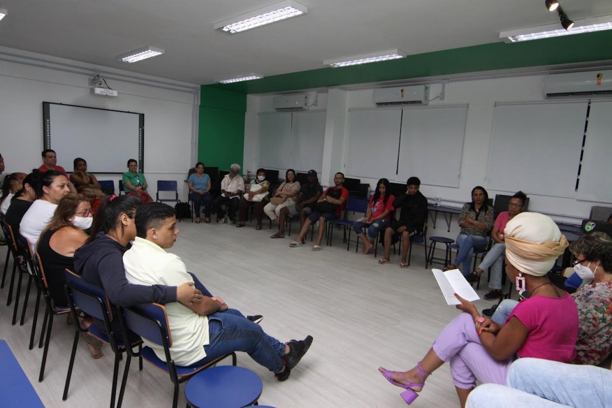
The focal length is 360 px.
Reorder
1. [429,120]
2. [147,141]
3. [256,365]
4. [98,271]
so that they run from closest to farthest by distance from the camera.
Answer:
[98,271], [256,365], [429,120], [147,141]

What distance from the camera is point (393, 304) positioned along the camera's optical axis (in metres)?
3.69

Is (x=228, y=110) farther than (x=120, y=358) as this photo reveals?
Yes

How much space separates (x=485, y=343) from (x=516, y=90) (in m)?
4.99

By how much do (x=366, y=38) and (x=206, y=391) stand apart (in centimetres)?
417

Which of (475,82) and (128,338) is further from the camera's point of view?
(475,82)

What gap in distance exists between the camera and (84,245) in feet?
6.56

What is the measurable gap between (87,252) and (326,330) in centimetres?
190

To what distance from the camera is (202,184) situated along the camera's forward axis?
25.2ft

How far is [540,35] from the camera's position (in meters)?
3.85

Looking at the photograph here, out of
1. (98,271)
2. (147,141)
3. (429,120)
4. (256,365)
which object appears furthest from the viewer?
(147,141)

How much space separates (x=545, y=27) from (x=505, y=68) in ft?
5.54

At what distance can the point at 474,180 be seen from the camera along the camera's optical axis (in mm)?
5922

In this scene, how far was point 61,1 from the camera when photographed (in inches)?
151

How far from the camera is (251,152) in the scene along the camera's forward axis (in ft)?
31.3

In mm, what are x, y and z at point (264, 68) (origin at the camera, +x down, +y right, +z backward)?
(-2318, -707, -6230)

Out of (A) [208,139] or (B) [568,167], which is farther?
(A) [208,139]

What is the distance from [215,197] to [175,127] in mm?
1906

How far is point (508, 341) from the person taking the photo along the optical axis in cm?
158

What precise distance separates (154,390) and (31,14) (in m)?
4.59

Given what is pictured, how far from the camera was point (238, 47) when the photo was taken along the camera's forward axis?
16.8 ft

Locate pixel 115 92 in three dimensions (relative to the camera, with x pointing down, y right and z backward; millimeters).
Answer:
(-2042, -3473, -6645)

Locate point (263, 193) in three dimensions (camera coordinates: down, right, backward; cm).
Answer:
(-21, -83, -718)
